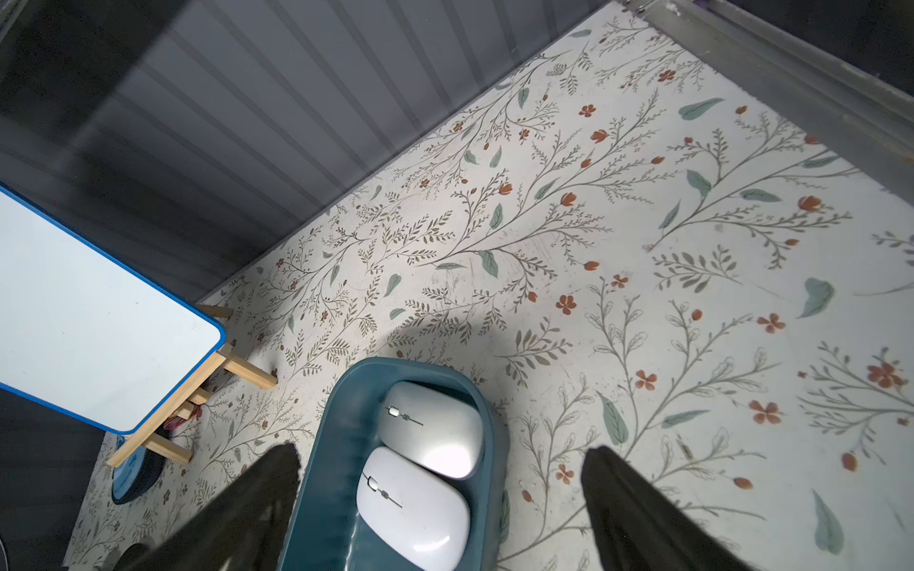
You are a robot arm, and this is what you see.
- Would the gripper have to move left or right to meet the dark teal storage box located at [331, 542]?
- Going by the photo, left.
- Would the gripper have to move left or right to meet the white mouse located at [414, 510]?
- Going by the photo, left.
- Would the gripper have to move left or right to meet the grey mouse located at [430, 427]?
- Going by the photo, left.
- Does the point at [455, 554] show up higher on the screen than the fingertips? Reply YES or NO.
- NO.
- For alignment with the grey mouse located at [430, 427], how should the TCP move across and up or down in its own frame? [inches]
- Move the gripper 0.5 in left and 5.5 in down.
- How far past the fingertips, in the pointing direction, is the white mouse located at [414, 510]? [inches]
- About 3.5 in, forward only.
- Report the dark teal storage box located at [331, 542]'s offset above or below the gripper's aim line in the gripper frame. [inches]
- Shift 9.3 in down.
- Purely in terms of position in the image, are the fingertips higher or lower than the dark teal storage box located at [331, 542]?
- The fingertips are higher in the image.
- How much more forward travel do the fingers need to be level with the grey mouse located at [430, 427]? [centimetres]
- About 13.1 cm, forward only.
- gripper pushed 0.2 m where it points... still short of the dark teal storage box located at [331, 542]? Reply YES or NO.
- NO
